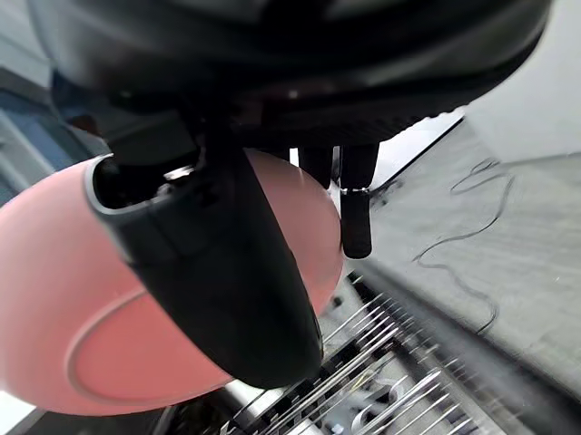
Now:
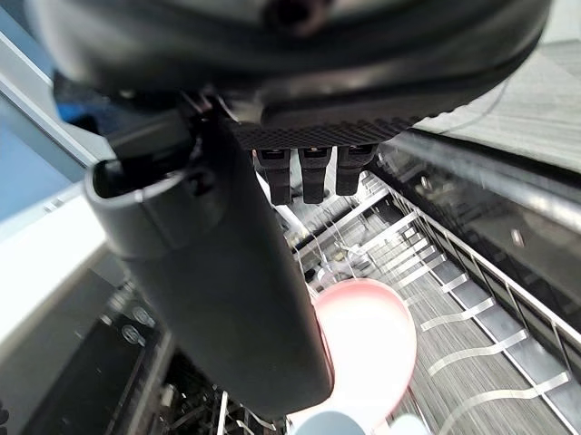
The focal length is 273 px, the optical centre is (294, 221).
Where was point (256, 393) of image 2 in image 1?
on the gripper
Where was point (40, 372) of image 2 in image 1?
out of view
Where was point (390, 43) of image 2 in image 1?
on the gripper
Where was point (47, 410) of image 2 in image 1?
out of view
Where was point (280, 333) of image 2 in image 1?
on the gripper
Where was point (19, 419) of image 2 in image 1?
out of view
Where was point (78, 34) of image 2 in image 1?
on the gripper
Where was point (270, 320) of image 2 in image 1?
on the gripper
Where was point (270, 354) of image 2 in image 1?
on the gripper
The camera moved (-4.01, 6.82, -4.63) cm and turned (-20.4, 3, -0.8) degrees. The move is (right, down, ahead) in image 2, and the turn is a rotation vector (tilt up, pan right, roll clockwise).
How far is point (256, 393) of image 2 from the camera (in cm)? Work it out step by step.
In image 1: it moves with the camera, so can't triangulate
Depth ≈ 7.2 cm
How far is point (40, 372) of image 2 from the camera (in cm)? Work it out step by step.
In image 1: out of view, so can't triangulate
Depth ≈ 18.6 cm
